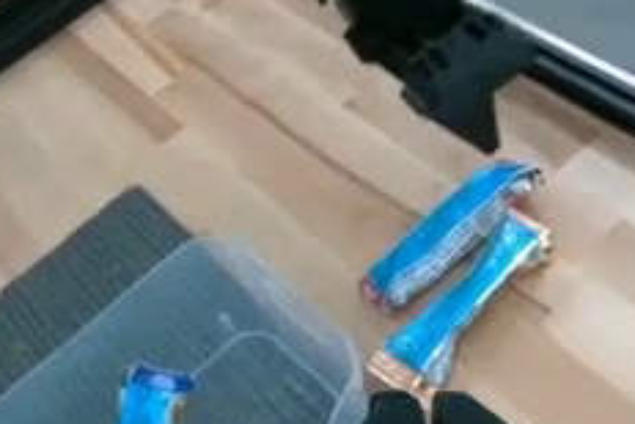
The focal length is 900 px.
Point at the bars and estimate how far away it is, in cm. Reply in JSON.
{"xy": [452, 265], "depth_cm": 53.5}
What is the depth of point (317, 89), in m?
0.661
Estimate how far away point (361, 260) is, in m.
0.561
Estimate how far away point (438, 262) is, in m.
0.528
